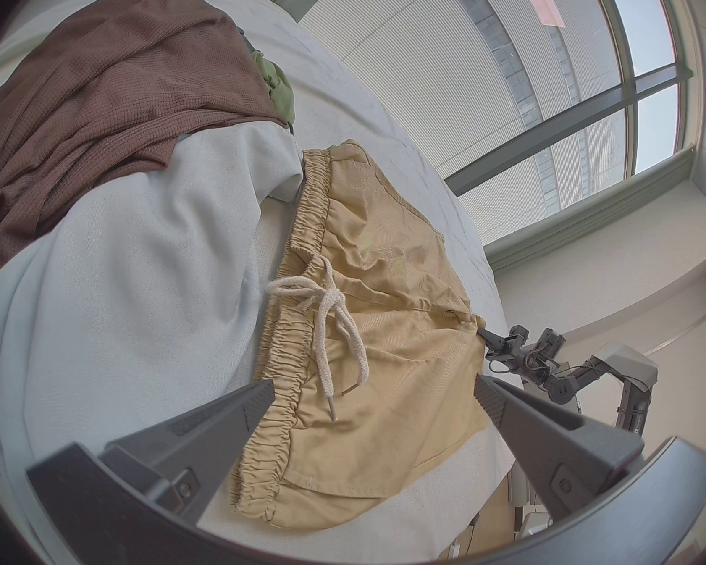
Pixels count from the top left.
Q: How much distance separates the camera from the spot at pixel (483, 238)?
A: 170.6 cm
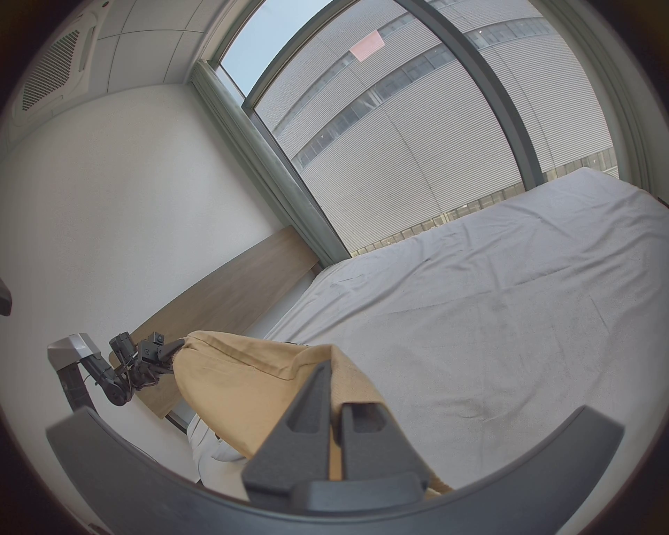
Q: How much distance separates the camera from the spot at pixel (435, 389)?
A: 27.2 cm
